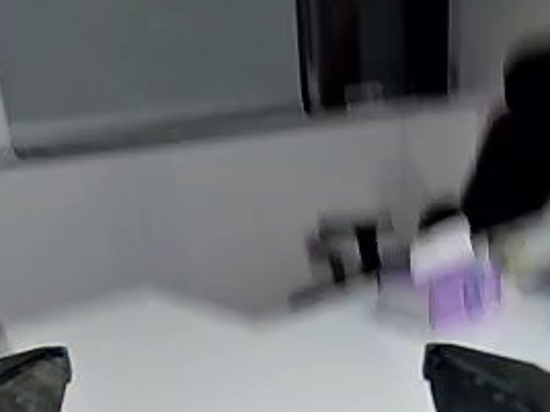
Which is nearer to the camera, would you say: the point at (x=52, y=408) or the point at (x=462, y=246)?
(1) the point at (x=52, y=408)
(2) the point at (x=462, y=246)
(1) the point at (x=52, y=408)
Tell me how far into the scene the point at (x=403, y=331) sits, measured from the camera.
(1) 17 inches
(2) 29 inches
(2) 29 inches
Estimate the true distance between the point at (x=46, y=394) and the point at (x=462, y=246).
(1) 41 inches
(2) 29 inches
(2) 29 inches
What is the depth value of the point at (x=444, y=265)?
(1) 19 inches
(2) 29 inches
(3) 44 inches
(2) 29 inches
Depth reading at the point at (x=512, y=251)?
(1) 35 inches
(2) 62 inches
(1) 35 inches
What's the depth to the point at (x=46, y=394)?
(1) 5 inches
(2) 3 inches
(2) 3 inches
